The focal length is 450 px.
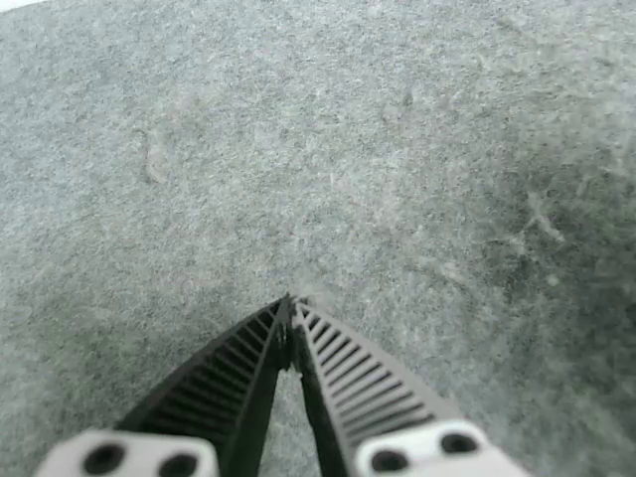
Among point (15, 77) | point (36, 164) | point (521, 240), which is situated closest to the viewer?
point (521, 240)

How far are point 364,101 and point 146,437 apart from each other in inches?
8.23

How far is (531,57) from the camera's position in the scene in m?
0.240

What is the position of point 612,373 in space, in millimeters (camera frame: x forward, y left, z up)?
(155, -102, -46)

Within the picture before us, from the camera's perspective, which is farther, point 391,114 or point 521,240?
point 391,114

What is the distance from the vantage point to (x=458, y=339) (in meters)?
0.171

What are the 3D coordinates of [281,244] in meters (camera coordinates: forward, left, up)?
(0.207, 0.017, -0.002)

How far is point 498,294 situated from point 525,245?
0.083 feet

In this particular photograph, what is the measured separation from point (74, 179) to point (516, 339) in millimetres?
241

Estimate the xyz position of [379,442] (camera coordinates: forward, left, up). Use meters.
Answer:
(0.072, -0.010, -0.032)

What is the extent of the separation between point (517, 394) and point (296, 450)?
8.0cm

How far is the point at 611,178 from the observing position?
0.194 m

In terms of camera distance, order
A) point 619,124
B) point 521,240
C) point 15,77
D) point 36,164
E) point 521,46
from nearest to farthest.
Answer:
1. point 521,240
2. point 619,124
3. point 521,46
4. point 36,164
5. point 15,77

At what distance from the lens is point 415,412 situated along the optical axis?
8.1 cm

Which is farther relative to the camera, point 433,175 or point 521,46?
point 521,46

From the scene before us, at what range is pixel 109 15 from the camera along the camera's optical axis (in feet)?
1.116

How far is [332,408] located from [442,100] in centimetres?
19.5

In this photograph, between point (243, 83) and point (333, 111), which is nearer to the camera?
point (333, 111)

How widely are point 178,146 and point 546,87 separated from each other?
0.197 m

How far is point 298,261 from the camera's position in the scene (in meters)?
0.201

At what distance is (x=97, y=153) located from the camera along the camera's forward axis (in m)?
0.263

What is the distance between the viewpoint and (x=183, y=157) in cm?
24.9

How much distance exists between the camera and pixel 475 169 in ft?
0.688
